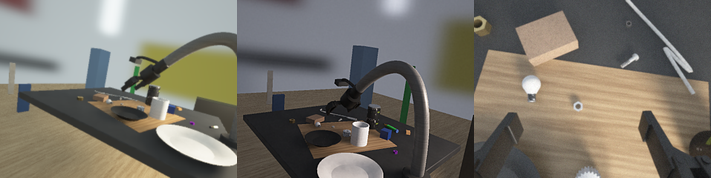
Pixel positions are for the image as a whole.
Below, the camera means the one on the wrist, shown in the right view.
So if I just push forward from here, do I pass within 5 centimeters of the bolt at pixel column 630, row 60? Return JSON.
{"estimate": false}
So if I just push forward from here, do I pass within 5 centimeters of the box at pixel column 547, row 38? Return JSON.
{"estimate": false}
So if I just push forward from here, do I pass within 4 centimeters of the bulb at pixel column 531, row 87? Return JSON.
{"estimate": false}
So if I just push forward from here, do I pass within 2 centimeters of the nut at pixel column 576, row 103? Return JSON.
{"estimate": false}
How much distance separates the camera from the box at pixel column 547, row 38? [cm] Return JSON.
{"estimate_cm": 21.4}
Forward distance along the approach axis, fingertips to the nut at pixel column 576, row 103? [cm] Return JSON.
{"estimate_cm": 7.4}
